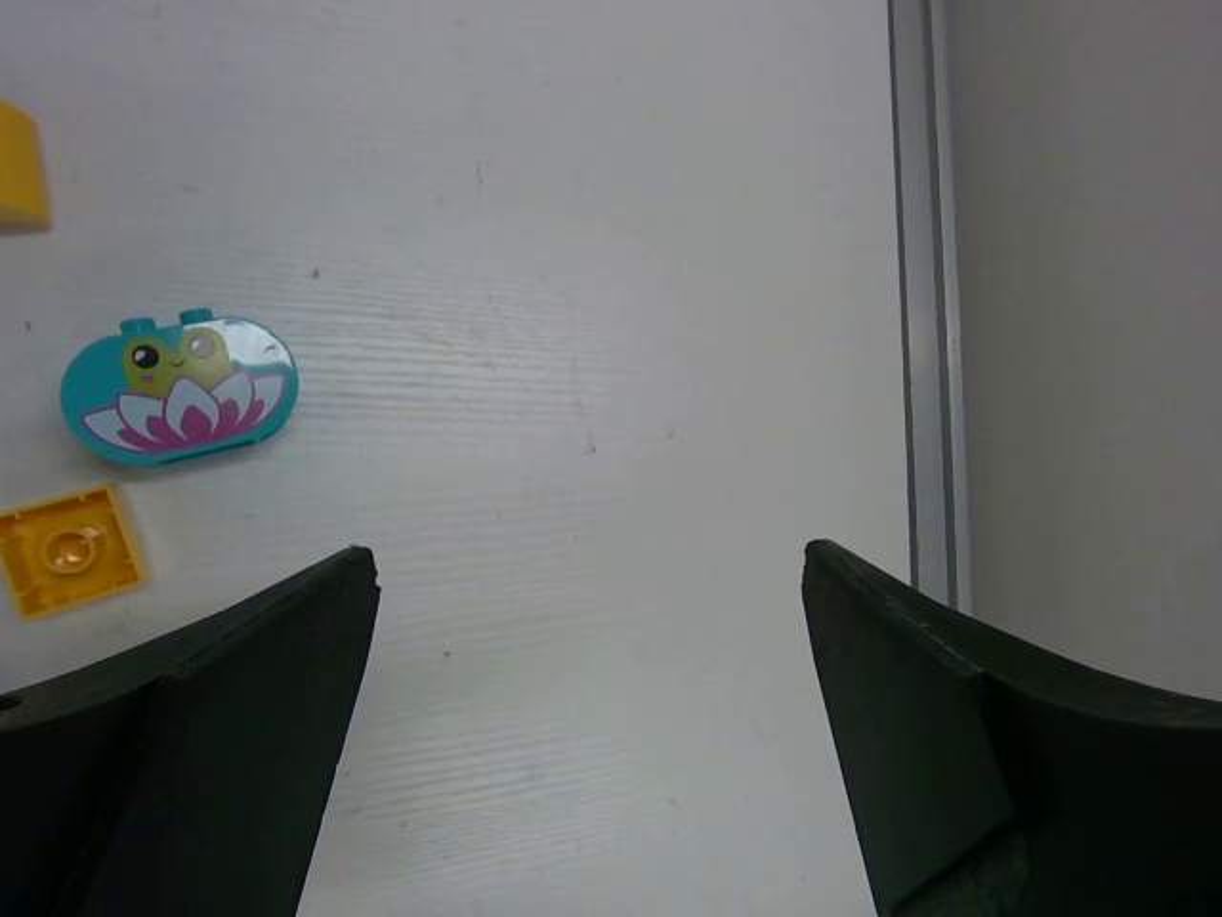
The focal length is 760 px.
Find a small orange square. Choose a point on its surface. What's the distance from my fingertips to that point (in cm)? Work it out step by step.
Where the fingertips would meet: at (588, 561), depth ~ 14.9 cm
Small orange square: at (69, 554), depth ~ 22.0 cm
Forward = object depth - fingertip depth = 22.0 - 14.9 = 7.1 cm
Right of the fingertips ~ -15.6 cm
Down from the fingertips ~ 0.8 cm
Total distance = sqrt(forward**2 + right**2 + down**2) = sqrt(7.1**2 + (-15.6)**2 + 0.8**2) = 17.2 cm
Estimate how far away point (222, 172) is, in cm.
25.7
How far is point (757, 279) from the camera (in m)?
0.353
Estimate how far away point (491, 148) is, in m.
0.299
